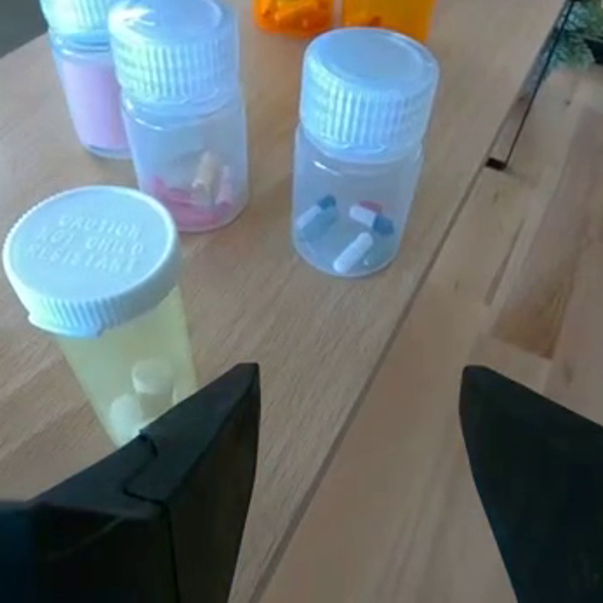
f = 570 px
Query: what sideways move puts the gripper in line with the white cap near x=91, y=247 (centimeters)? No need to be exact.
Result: 5 centimeters to the left
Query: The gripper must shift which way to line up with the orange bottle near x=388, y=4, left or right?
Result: right
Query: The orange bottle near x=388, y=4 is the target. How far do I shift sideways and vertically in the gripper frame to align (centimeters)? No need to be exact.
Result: 2 centimeters to the right / 9 centimeters up
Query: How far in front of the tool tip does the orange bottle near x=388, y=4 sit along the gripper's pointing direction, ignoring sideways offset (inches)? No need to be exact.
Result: 7 inches
